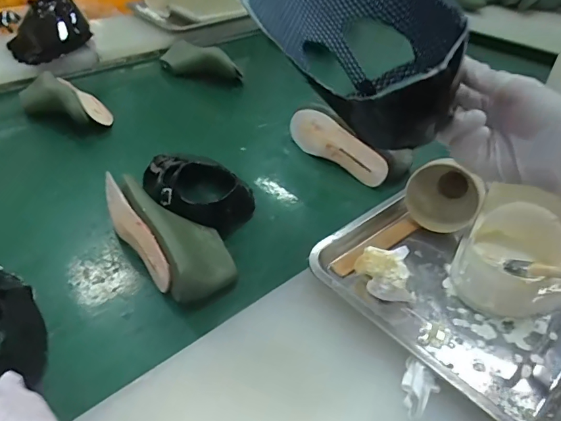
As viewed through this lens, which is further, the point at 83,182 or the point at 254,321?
the point at 83,182

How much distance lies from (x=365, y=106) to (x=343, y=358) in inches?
9.69

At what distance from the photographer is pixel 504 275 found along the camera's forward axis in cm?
42.8

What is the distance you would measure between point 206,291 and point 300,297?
0.407 ft

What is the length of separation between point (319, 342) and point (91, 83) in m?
0.964

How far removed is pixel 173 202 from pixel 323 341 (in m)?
0.291

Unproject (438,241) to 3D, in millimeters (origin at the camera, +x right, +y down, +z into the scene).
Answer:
(204, 40, 549)

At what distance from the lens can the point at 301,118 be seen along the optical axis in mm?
737

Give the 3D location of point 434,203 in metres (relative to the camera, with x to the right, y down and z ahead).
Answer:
(0.212, -0.009, 0.583)

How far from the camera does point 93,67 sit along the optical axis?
1.076 m

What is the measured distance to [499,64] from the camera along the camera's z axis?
3.597ft

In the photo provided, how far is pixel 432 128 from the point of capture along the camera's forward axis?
0.337m

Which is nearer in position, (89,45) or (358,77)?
(358,77)

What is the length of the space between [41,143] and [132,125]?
0.775ft

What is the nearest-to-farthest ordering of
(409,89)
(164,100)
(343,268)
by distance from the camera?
(409,89)
(343,268)
(164,100)

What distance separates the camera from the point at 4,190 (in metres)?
0.709

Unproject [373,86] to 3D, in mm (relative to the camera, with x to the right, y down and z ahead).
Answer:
(86, -115, 391)

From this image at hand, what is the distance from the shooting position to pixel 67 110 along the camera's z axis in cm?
79.7

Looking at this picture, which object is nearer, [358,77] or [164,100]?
[358,77]

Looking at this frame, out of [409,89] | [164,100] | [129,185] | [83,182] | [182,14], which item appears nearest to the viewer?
[409,89]

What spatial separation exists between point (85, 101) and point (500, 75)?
78.4cm

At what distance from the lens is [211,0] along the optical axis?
106.9 cm

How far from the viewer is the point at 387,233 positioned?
546 millimetres
